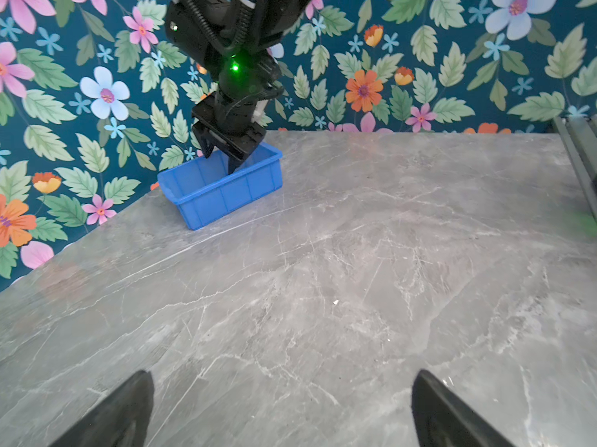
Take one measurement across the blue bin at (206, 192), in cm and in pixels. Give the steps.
Actual span ≈ 19.0 cm
Opposite edges: (173, 203), (279, 160)
Apparent span = √((279 - 173)² + (203 - 160)²) = 114 px
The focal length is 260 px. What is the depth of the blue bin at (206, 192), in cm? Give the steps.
Distance from the camera = focal length × actual span / apparent span = 260 × 19.0 / 114 = 43.3 cm
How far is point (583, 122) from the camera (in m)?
0.46
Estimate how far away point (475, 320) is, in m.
0.24
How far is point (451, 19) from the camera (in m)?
0.49
